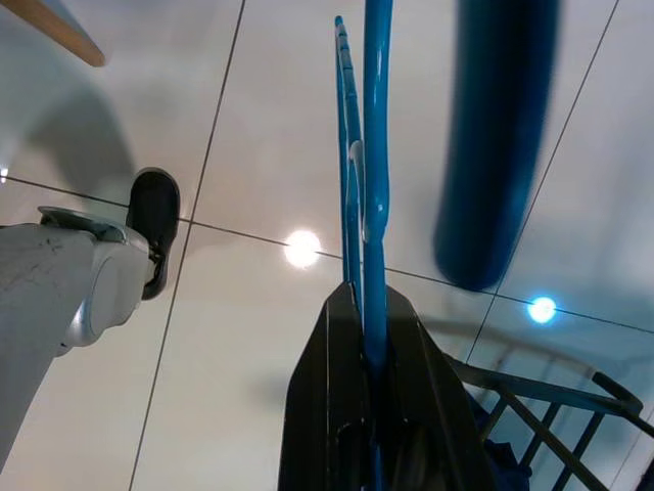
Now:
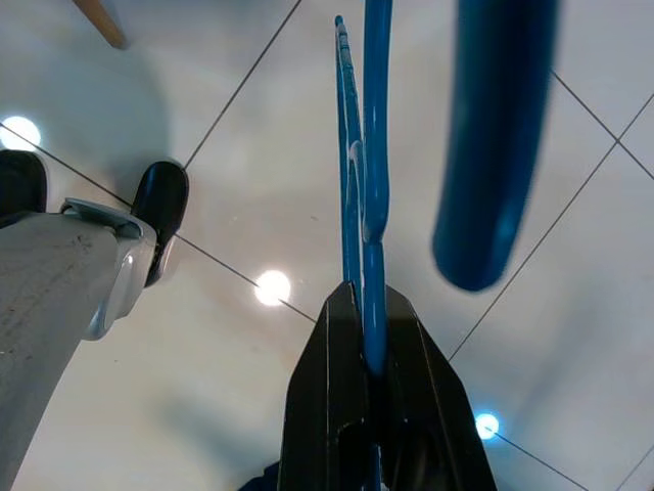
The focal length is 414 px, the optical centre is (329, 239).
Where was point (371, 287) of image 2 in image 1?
on the gripper
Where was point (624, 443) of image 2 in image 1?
out of view
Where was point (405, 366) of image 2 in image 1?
on the gripper
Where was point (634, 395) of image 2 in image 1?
out of view
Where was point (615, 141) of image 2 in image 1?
out of view
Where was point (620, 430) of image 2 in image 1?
out of view
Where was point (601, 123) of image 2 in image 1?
out of view
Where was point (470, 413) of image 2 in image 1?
on the gripper
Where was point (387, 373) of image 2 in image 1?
on the gripper
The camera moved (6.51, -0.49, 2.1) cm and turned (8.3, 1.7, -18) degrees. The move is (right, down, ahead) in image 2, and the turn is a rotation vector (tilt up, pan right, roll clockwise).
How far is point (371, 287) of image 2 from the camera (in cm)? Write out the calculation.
In image 1: it moves with the camera, so can't triangulate
Estimated depth ~ 7.3 cm
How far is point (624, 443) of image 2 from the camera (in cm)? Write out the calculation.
In image 1: out of view, so can't triangulate
Estimated depth ~ 86.8 cm
